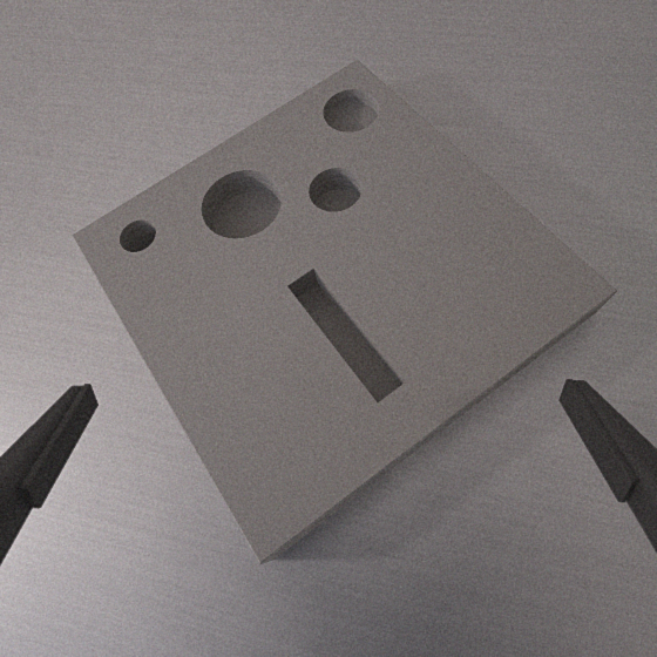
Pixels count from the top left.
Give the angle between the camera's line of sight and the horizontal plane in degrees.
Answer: 67
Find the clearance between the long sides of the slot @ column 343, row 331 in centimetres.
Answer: 1
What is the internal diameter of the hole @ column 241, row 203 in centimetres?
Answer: 3
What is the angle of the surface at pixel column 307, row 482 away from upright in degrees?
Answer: 90
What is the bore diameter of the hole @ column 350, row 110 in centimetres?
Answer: 2
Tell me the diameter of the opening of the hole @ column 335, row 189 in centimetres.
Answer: 2
